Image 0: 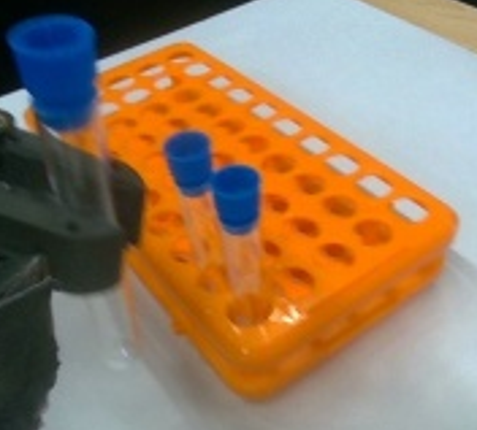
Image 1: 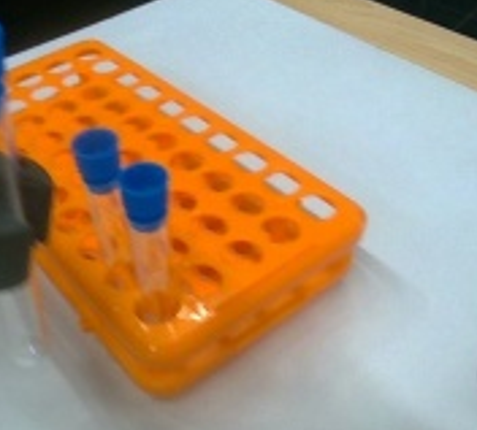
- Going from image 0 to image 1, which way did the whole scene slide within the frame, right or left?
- left
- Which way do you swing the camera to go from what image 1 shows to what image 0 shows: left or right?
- left
